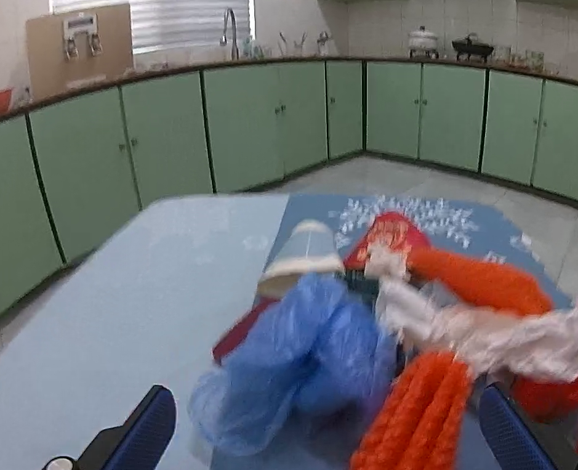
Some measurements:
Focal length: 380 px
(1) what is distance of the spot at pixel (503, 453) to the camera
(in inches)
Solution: 3.1 in
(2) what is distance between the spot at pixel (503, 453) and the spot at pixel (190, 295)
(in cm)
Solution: 33.6 cm
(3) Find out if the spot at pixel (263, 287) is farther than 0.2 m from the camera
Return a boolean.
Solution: true
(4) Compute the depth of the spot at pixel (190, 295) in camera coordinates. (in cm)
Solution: 37.4 cm
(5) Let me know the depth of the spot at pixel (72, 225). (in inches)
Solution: 57.3 in
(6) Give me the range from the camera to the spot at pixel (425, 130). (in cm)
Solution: 236.5 cm
